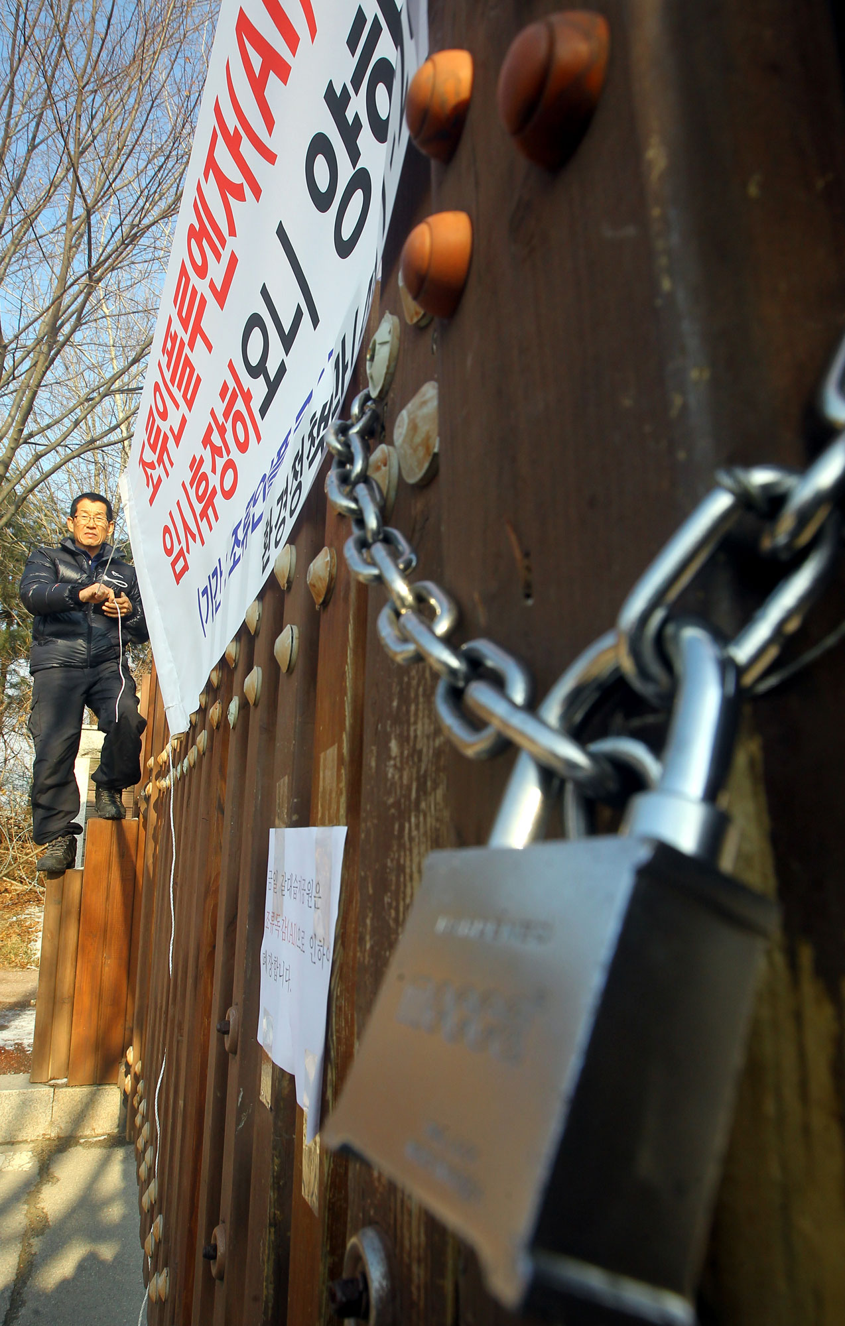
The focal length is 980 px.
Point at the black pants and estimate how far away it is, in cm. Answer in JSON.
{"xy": [65, 740], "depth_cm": 414.0}
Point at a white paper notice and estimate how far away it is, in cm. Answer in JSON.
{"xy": [298, 953], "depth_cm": 127.1}
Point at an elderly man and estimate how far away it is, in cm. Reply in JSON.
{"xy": [81, 673], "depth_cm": 428.3}
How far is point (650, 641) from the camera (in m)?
0.617
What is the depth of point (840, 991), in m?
0.616
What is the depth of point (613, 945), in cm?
57.7
